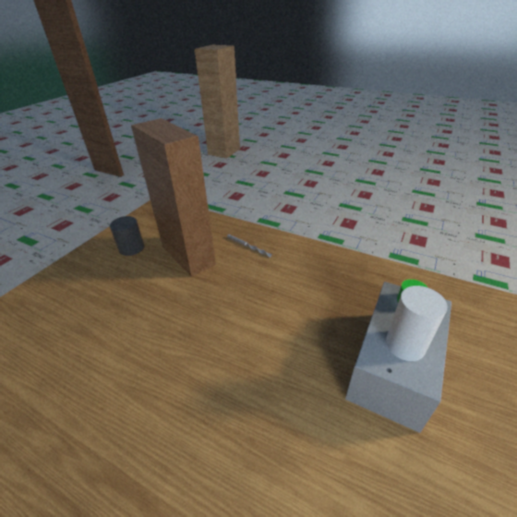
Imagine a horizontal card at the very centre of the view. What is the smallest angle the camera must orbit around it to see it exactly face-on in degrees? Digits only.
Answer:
51
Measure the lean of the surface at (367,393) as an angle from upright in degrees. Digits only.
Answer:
0
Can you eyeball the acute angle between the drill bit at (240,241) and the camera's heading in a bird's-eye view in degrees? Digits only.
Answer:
51
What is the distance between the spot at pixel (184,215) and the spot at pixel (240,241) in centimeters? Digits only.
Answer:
11.9
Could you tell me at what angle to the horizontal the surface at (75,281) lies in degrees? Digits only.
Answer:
0
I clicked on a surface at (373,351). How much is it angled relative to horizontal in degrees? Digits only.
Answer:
0
